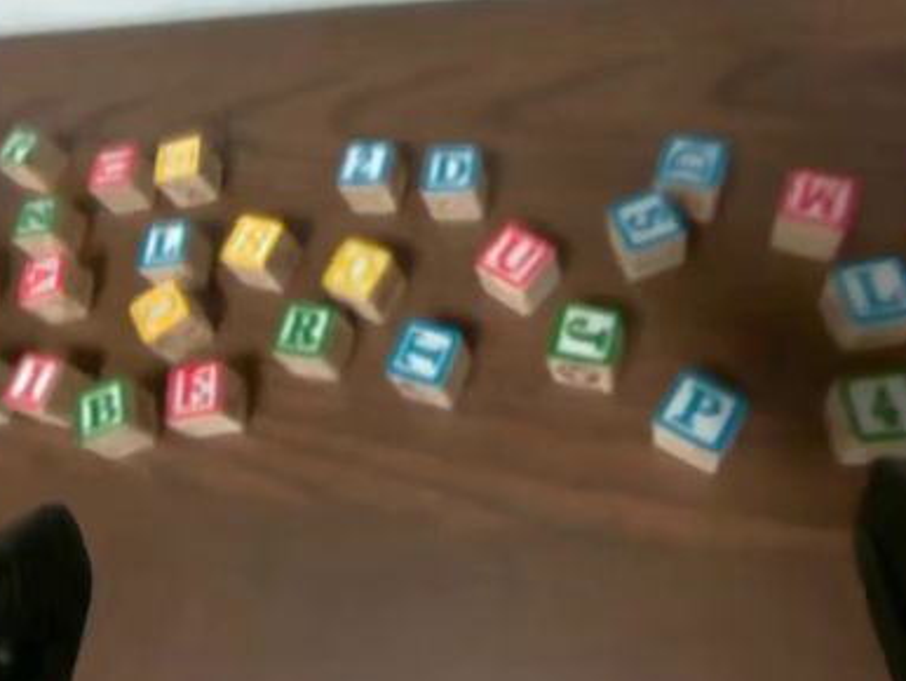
Cutting a strip off one side of this photo to lose the red-faced cube at pixel (815, 212) but keep the yellow-faced cube at pixel (362, 280), which side should I cut, left or right? right
If the image were mirrored left-to-right, which side would the red-faced cube at pixel (815, 212) be on relative to the yellow-faced cube at pixel (362, 280), right or left? left
